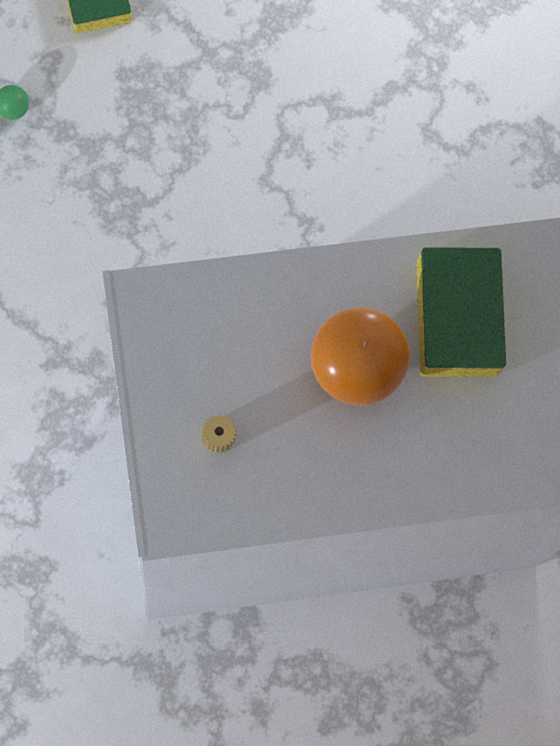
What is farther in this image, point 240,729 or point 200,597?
point 240,729

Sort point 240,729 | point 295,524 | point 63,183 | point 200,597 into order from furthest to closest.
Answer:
point 63,183
point 240,729
point 200,597
point 295,524

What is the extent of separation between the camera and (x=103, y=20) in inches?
80.20

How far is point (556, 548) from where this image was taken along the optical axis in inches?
70.77

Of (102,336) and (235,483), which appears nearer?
(235,483)

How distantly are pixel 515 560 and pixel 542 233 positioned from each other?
435 millimetres

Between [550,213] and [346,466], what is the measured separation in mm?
659

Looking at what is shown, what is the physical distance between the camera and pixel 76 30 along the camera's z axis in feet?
6.717

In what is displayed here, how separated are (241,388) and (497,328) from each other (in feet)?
0.730

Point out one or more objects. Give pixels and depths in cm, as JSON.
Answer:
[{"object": "gear", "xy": [222, 428], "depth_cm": 147.0}, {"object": "sponge", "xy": [461, 312], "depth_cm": 149.1}]

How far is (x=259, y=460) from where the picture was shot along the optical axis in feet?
4.876

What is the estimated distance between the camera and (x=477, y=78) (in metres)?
2.073

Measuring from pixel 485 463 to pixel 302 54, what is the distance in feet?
2.434

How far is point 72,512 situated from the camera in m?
1.919

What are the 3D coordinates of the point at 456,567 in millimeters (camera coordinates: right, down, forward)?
(183, 201, 1827)

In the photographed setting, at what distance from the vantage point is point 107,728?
6.119 ft

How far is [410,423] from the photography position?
4.929 ft

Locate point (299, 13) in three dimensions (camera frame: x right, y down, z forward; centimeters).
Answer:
(2.3, -42.5, 208.0)
